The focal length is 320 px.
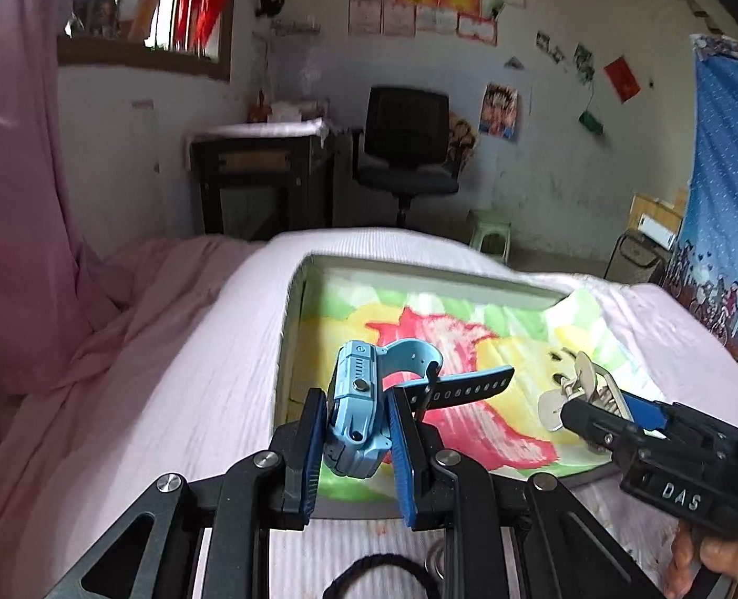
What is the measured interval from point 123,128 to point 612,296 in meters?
1.097

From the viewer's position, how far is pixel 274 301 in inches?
12.80

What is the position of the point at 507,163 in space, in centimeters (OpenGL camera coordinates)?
(94.2, 92.9, -191.6)

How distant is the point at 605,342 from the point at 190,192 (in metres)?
1.074

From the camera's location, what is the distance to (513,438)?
197 millimetres

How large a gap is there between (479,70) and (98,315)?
2247mm

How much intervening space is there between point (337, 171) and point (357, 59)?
76.5cm

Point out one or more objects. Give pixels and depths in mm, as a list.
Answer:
- tray [289,316]: 232 mm
- blue watch [361,404]: 107 mm

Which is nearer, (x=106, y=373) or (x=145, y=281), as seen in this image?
(x=106, y=373)

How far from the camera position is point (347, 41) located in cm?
151.3

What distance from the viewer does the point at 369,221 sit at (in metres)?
2.123

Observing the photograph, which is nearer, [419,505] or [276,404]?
[419,505]

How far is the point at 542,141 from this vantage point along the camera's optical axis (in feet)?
5.955

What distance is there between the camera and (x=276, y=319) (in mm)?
292

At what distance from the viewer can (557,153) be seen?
184.6 cm

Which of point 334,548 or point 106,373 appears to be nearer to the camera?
point 334,548

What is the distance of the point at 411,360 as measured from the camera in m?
0.149

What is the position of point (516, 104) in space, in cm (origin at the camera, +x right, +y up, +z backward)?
(98.7, 130.2, -170.2)
